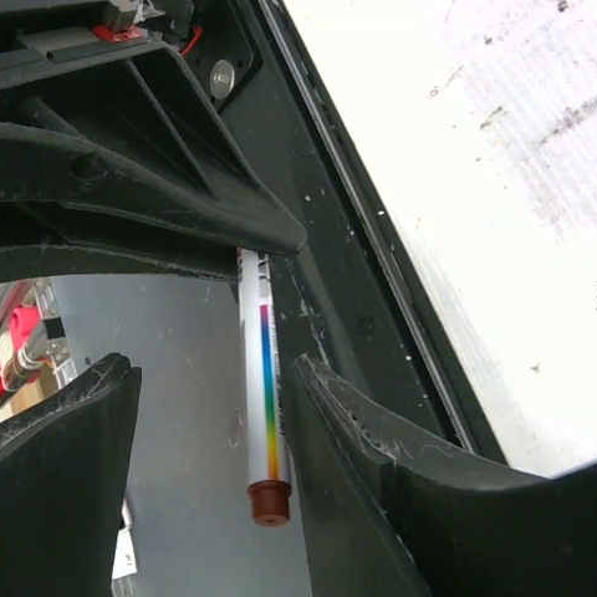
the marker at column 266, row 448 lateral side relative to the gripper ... Right.
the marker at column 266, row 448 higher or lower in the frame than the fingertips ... Lower.
